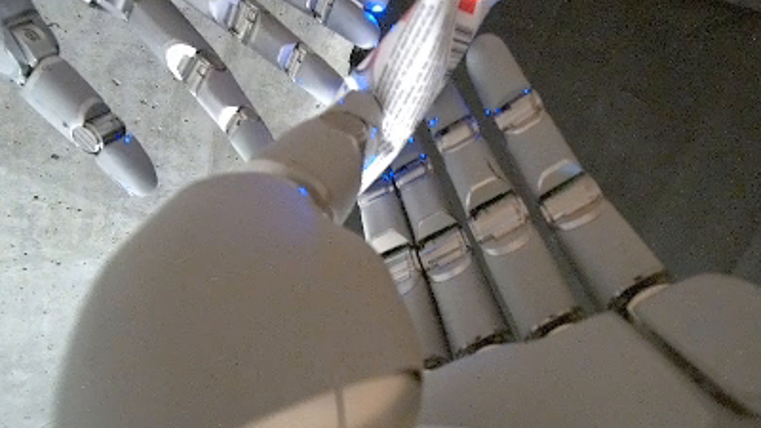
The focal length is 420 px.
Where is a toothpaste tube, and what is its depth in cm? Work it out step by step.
Location: (404, 73)
Opposite edges: (381, 43), (444, 83)
Apparent size = √((444 − 381)² + (83 − 43)²) = 75 px
Actual size ≈ 2.2 cm
Distance from the camera = focal length × actual size / apparent size = 420 × 2.2 / 75 = 12.3 cm
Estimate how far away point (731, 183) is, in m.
0.396
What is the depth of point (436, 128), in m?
0.135
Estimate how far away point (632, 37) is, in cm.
45.1
